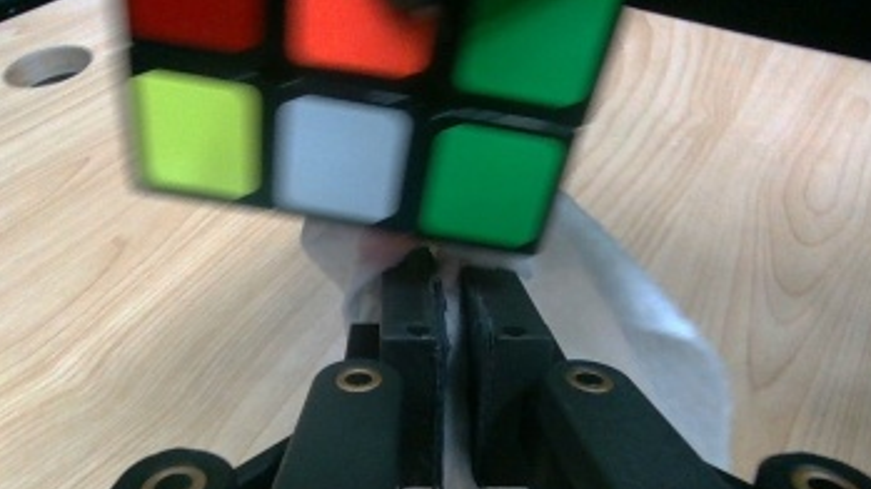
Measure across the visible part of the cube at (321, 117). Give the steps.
True size ≈ 8.8 cm
Edge pixels: (131, 117), (582, 117)
Size in pixels = 582 - 131 = 451 px
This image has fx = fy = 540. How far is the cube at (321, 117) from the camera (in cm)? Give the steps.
Distance from the camera = focal length * true size / size in pixels = 540 * 8.8 / 451 = 10.5 cm
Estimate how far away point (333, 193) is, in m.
0.111
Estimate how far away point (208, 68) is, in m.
0.099
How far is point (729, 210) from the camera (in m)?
0.217
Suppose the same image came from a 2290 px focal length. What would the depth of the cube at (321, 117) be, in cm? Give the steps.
Distance from the camera = focal length * true size / size in pixels = 2290 * 8.8 / 451 = 44.7 cm
